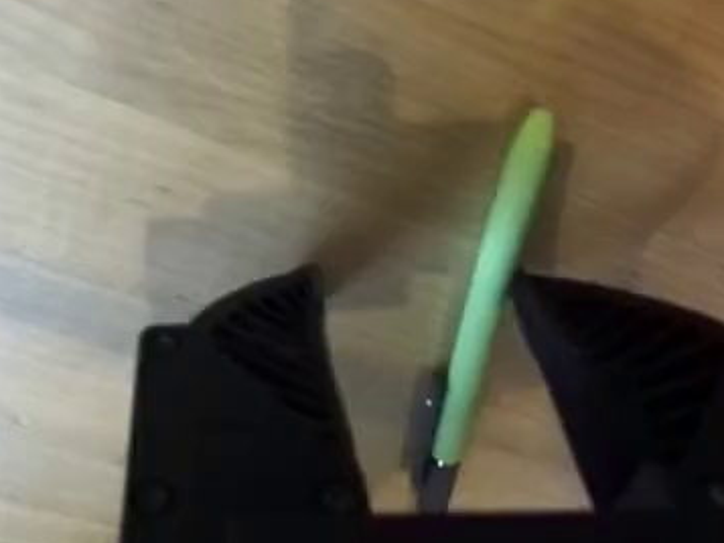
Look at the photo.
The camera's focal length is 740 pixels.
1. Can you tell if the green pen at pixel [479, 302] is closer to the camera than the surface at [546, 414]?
Yes.
